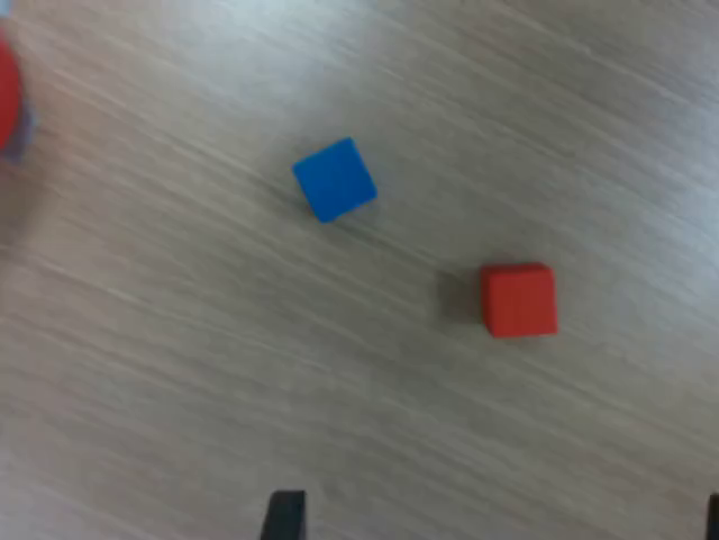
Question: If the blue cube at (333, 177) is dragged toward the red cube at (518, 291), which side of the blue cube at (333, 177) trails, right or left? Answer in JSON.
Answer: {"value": "left"}

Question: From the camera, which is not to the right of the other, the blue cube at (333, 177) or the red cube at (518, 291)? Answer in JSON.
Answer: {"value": "the blue cube"}

